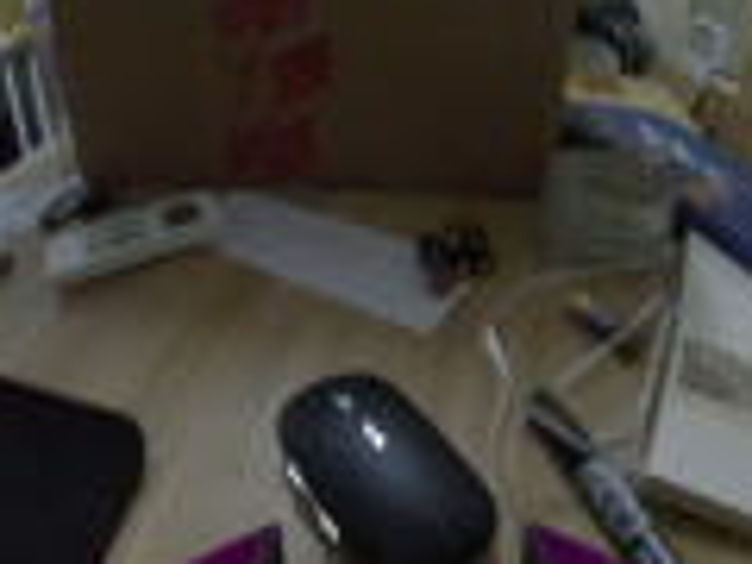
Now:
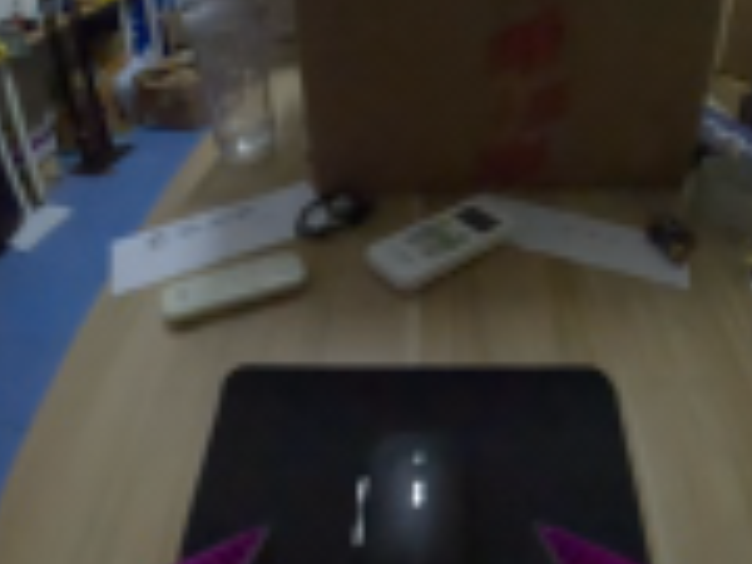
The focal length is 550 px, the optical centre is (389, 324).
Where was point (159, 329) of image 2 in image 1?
out of view
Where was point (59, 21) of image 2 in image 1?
hidden
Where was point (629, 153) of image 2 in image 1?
[440, 142]
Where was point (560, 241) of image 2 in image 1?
[280, 249]
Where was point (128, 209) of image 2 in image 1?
hidden
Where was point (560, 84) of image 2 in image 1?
[316, 45]
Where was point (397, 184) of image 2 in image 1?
[151, 175]
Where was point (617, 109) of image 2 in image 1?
[408, 77]
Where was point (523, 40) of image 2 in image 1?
out of view
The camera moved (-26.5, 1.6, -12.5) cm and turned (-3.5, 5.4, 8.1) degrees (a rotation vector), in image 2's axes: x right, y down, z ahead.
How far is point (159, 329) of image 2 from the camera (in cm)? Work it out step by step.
Same point in image 1: out of view, so can't triangulate
Estimated depth: about 40.5 cm
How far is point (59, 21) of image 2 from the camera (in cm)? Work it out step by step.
Same point in image 1: hidden, so can't triangulate
Estimated depth: about 184.3 cm
